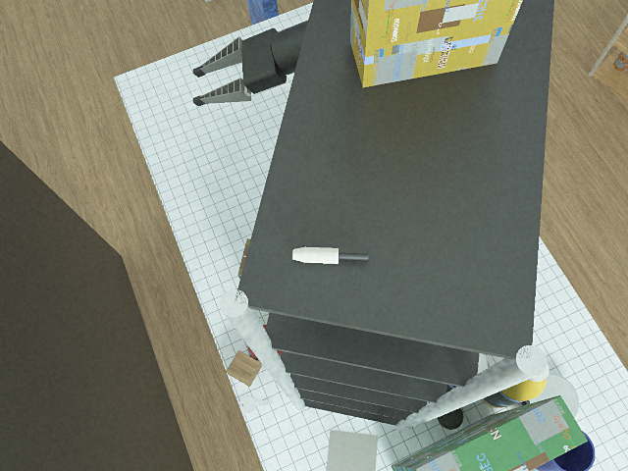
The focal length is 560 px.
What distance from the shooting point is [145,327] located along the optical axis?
1.880 meters

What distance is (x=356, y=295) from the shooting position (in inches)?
13.02

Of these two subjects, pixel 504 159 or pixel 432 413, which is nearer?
pixel 504 159

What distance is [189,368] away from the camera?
182.4 cm

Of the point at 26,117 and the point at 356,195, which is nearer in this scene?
the point at 356,195

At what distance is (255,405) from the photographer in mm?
957

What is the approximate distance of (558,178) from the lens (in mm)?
2029

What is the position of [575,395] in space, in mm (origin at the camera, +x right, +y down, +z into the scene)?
(424, 260, 913)

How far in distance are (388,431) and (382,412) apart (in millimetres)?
143

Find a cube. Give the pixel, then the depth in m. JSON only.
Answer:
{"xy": [243, 368], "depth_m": 0.942}

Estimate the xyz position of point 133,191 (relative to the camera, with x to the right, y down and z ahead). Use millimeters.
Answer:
(-661, -160, 2069)

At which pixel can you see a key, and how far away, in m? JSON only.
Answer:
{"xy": [251, 403], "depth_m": 0.957}

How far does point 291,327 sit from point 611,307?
171.6 centimetres

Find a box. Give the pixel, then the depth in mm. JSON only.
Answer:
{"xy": [503, 442], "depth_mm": 635}

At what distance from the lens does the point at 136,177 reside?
2092 millimetres

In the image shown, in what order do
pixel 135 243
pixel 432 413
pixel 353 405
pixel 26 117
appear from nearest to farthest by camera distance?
1. pixel 432 413
2. pixel 353 405
3. pixel 135 243
4. pixel 26 117

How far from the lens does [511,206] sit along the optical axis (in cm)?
34.8

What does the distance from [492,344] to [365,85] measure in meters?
0.187

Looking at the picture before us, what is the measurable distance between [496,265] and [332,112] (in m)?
0.146

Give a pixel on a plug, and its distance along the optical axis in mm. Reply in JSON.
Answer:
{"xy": [325, 255], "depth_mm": 331}

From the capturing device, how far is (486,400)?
929mm
